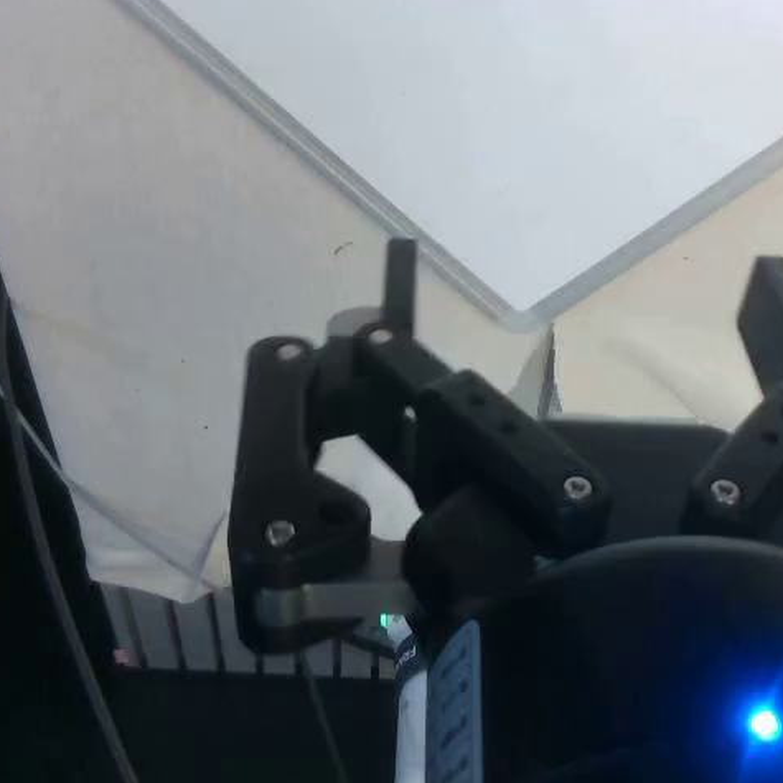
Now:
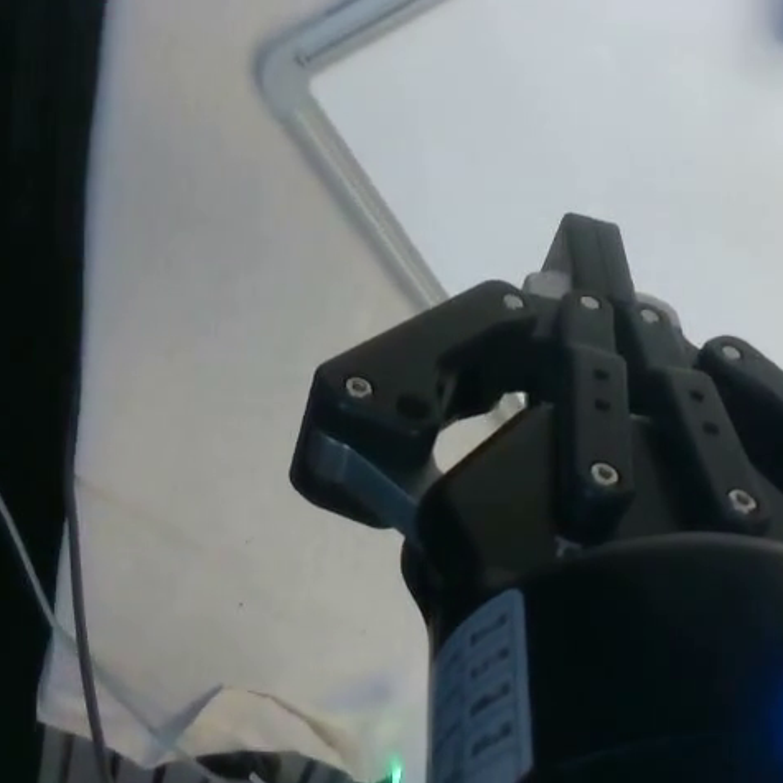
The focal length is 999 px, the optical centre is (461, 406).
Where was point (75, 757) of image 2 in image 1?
[136, 610]
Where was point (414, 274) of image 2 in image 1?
[194, 53]
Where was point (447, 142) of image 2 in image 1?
out of view
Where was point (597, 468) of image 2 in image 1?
moved
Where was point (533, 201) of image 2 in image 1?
out of view
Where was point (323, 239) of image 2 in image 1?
[108, 39]
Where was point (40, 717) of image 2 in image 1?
[92, 576]
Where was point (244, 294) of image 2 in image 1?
[71, 111]
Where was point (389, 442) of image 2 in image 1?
moved
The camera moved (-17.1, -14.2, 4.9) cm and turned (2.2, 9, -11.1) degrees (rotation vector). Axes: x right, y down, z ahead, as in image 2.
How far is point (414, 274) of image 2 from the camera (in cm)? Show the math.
Match in image 1: (194, 53)
Lens distortion: small
Without the rotation = (194, 53) rotated by (-2.2, -9, 11.1) degrees = (97, 17)
Disparity in x = 97 - 414 = -317 px
Pixels from centre = 97 - 461 = -364 px
Depth = (focal length * move right - pixels from centre * move ahead) / disparity = (999 * (-17.1) - (-364) * 4.9) / (-317) = (-17082.9 - (-1783.6)) / (-317) = -15299.3 / (-317) = 48.3 cm
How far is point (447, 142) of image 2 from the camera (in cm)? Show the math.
Match in image 1: out of view, so can't triangulate
Depth ~ 43.9 cm
